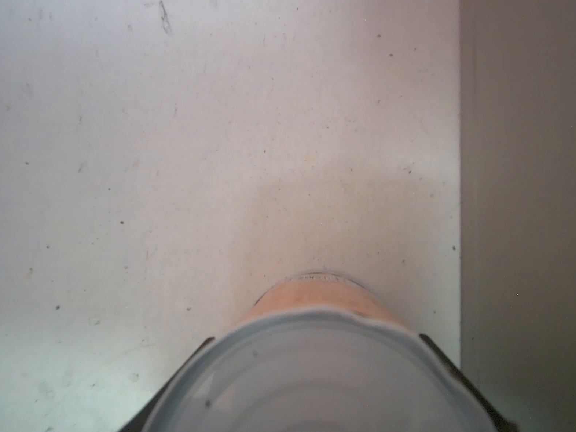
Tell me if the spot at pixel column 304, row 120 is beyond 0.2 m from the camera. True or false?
False
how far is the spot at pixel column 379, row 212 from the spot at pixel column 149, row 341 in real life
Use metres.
Around 0.117 m
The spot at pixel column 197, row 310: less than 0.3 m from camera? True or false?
True
